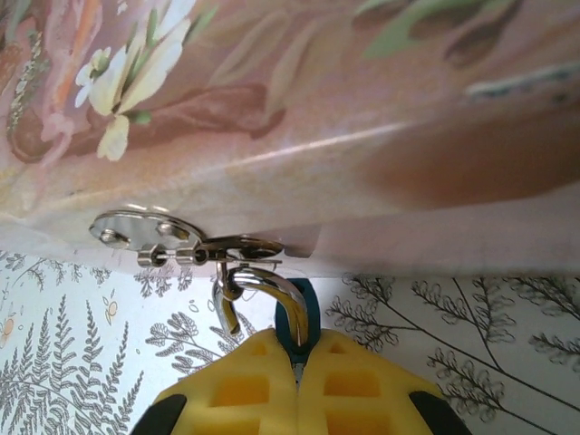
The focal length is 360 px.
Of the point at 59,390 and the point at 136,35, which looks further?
the point at 59,390

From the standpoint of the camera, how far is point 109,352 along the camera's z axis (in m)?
0.175

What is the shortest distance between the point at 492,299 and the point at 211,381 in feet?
0.242

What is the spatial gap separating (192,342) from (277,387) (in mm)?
92

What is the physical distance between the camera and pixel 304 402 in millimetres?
61

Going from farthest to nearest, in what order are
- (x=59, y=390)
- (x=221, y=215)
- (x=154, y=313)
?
(x=59, y=390) → (x=154, y=313) → (x=221, y=215)

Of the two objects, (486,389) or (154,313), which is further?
(154,313)

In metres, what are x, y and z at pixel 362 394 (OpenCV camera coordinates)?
(0.014, 0.036, 0.072)

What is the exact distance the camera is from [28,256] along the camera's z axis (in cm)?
26.2

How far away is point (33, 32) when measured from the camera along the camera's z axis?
9.8cm

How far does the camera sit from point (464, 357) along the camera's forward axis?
0.092 metres

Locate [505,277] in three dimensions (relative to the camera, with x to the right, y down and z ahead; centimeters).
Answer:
(5.6, 1.6, 9.2)

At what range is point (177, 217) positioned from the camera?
65 millimetres

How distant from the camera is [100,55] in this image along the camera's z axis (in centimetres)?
7.2

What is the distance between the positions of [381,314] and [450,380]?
0.025m

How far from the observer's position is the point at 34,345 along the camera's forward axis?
0.714 feet

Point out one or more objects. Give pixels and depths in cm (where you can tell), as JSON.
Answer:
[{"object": "pink picture tin", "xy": [317, 91]}, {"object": "hasp", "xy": [145, 231], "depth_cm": 6.9}, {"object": "padlock", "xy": [304, 301], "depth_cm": 8.7}]

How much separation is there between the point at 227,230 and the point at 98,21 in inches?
2.16
